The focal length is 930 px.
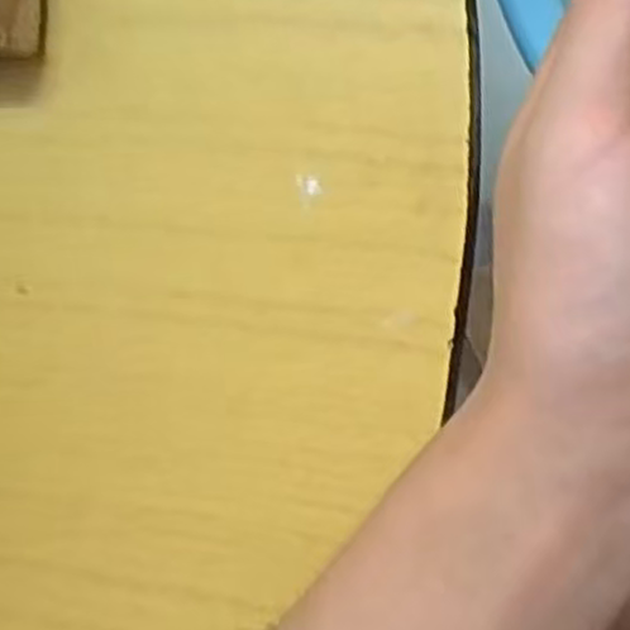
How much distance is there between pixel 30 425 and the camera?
283 millimetres

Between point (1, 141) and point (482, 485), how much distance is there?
0.569 ft

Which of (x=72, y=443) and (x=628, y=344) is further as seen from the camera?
(x=72, y=443)

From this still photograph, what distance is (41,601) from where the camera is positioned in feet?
0.940

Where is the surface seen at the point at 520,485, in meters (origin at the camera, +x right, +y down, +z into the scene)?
(0.040, 0.032, 0.183)

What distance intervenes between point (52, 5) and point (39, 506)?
142 millimetres

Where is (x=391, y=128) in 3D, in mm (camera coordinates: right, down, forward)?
(20, -49, 241)

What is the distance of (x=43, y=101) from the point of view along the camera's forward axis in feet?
0.886

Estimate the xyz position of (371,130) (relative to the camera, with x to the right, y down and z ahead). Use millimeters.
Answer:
(15, -49, 243)

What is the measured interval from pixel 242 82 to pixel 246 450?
0.100 meters

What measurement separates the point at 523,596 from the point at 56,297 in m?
0.156

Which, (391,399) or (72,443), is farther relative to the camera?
(72,443)

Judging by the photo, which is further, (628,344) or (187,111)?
(187,111)

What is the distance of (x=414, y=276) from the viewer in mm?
243

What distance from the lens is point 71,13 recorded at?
0.860ft

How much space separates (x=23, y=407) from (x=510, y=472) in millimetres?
156

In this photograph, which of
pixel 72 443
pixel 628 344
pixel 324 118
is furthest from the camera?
pixel 72 443

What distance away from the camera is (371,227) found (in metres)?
0.245

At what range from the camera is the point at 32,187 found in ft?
0.904

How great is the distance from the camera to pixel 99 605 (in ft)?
0.927

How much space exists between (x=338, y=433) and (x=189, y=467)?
0.044 metres

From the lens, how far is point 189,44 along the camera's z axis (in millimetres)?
252

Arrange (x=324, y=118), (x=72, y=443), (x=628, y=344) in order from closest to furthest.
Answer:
(x=628, y=344) → (x=324, y=118) → (x=72, y=443)
